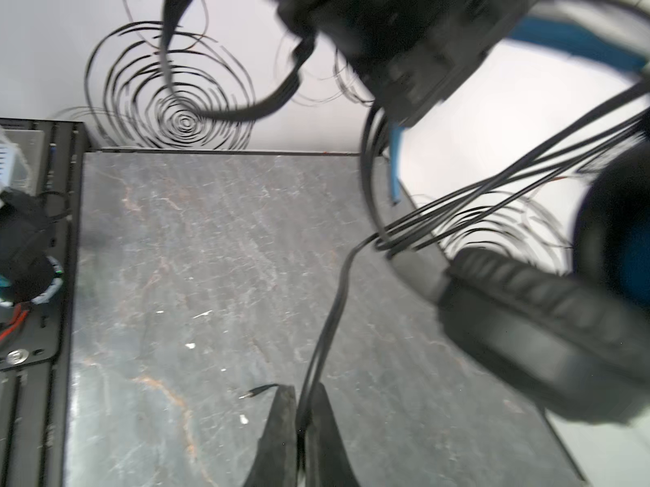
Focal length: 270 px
Input: Tell me the distance from the viewpoint to the plug at x=255, y=392. Report lengths in cm. Roughly is fine. Tell me briefly.
Output: The plug at x=255, y=392 sits about 37 cm away.
Input: camera to the surface at x=98, y=185 distance pls
Report lengths in cm. Roughly is fine. Tell me briefly.
Output: The depth is 43 cm.
Input: Nearer to camera: the surface at x=112, y=362, or the surface at x=261, y=274? Tell me briefly.
Output: It's the surface at x=112, y=362.
Input: What's the range from the camera to the surface at x=170, y=289? Report lengths in cm. Roughly is fine. Tell me briefly.
Output: 39 cm.
Input: Distance of the surface at x=180, y=262 from the lens? Report lengths in cm. Roughly is fine. Tell me briefly.
Output: The surface at x=180, y=262 sits about 42 cm away.
Input: Range to the surface at x=245, y=302? Report lengths in cm. Roughly is fine. Tell me briefly.
Output: Close to 43 cm.
